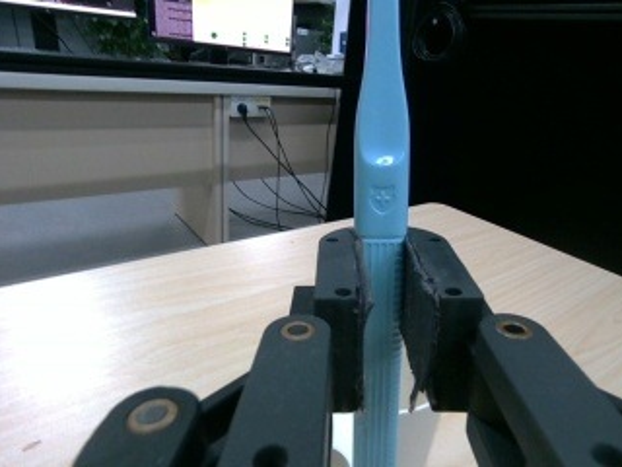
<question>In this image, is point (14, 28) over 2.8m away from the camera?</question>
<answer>no</answer>
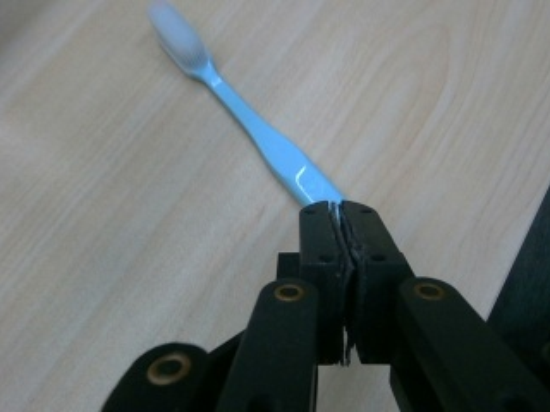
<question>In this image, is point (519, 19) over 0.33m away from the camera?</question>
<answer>no</answer>
